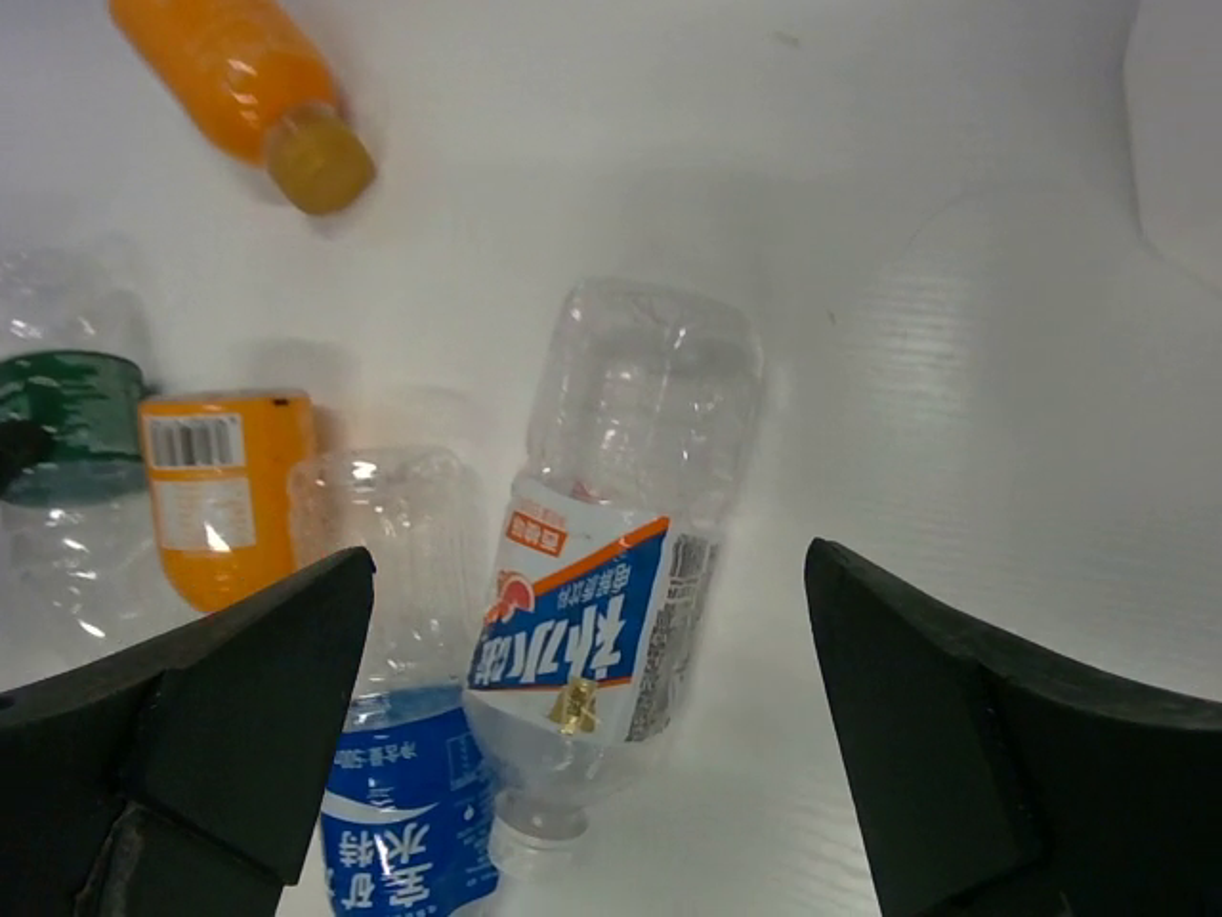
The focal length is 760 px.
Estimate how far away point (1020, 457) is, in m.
0.241
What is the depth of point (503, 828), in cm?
24.5
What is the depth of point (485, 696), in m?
0.231
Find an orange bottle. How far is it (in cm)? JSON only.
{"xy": [252, 81], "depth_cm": 30.6}
